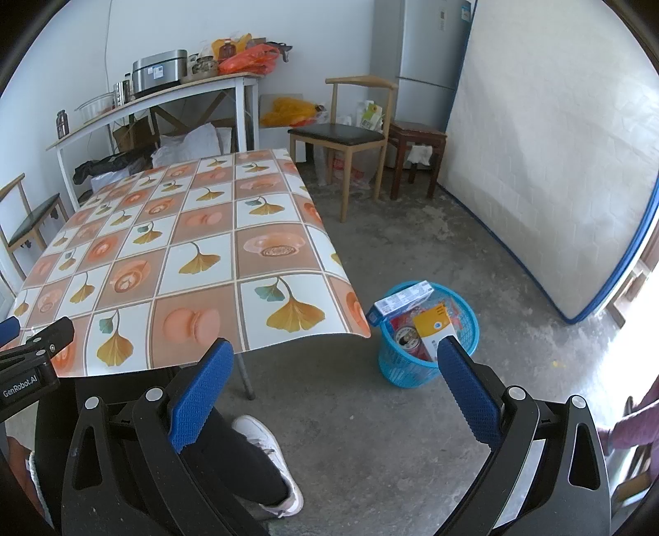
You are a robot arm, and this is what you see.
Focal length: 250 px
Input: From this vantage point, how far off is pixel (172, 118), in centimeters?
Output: The camera is separated from pixel (172, 118) by 135.5 cm.
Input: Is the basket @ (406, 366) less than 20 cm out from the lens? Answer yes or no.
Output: No
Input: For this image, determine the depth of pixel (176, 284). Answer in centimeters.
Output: Measured from the camera, pixel (176, 284) is 23.4 cm away.
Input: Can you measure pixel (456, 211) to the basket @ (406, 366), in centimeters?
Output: The actual distance between pixel (456, 211) and the basket @ (406, 366) is close to 119.2 cm.
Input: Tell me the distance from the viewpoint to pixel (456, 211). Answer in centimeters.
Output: In camera coordinates, pixel (456, 211) has a depth of 139.2 cm.
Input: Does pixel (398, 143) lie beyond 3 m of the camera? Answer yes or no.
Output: No
